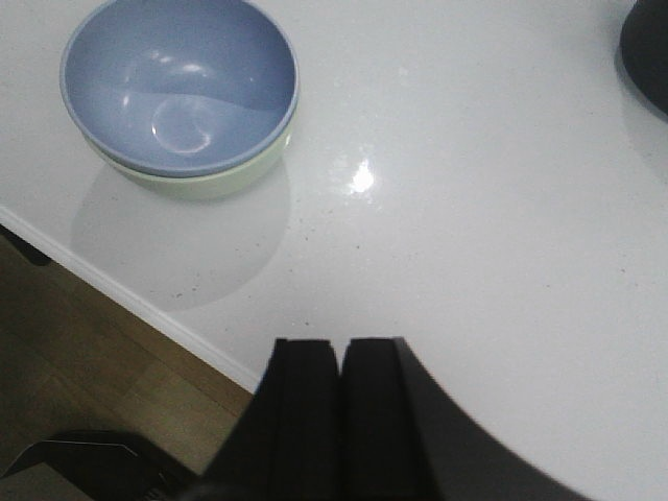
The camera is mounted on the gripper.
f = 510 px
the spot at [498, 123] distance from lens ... 38.9 cm
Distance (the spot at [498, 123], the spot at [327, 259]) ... 17.2 cm
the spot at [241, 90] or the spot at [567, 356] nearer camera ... The spot at [567, 356]
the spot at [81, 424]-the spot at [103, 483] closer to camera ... The spot at [103, 483]
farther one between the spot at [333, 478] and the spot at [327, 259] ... The spot at [327, 259]
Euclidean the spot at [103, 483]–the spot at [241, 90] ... 81.5 cm
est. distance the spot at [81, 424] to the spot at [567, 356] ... 104.0 cm
